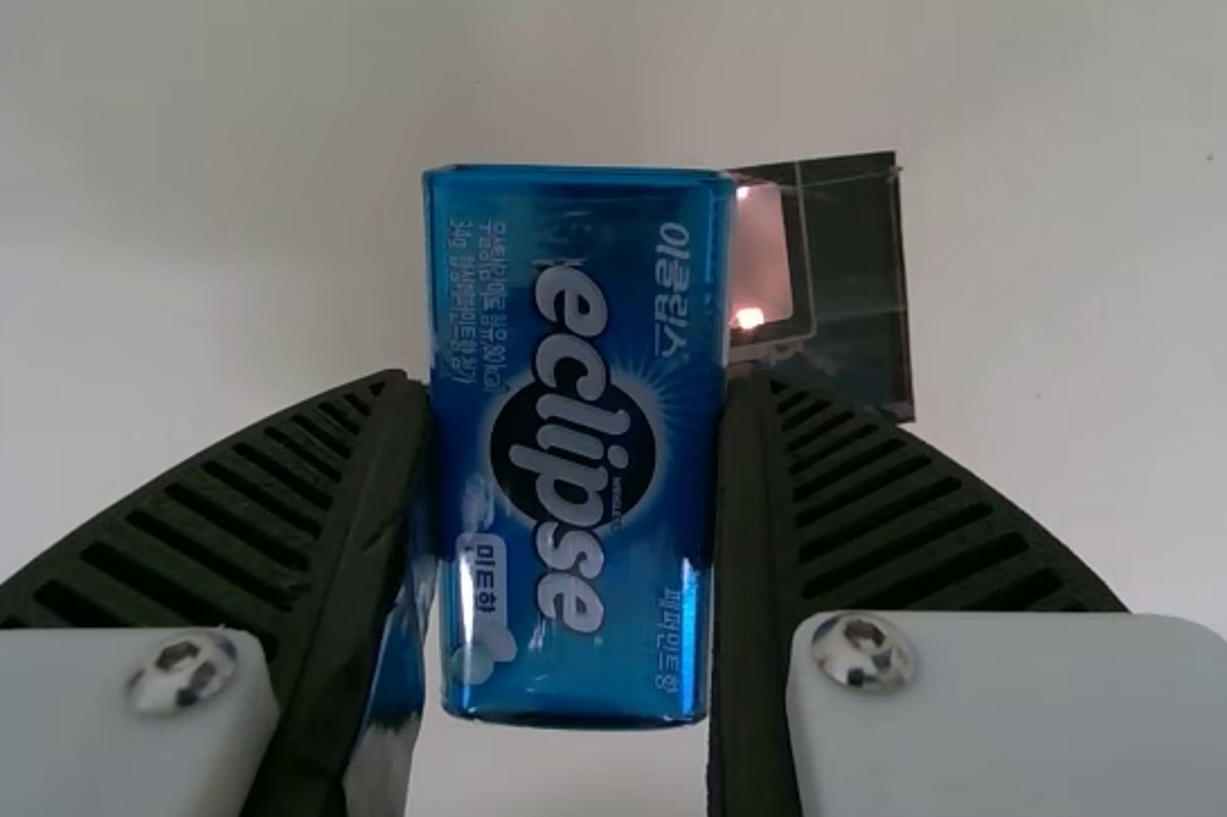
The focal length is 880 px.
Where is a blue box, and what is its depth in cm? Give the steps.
Pixel: (579, 277)
Endpoints: (578, 169), (578, 725)
Size in pixels = 725 − 169 = 556 px
Real size ≈ 7.3 cm
Depth = focal length × real size / size in pixels = 880 × 7.3 / 556 = 11.6 cm
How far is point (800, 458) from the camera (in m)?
0.102
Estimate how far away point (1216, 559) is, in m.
0.204
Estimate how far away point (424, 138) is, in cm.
16.8
